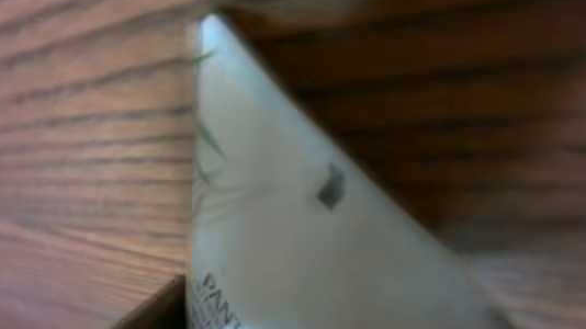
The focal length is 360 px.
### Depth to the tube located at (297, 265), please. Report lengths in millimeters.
58 mm

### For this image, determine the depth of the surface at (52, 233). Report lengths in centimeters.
14.1 cm

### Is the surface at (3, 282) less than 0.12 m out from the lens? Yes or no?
no

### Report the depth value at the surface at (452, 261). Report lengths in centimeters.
8.5 cm

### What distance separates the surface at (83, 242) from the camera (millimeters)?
139 mm

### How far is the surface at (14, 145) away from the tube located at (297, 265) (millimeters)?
103 mm

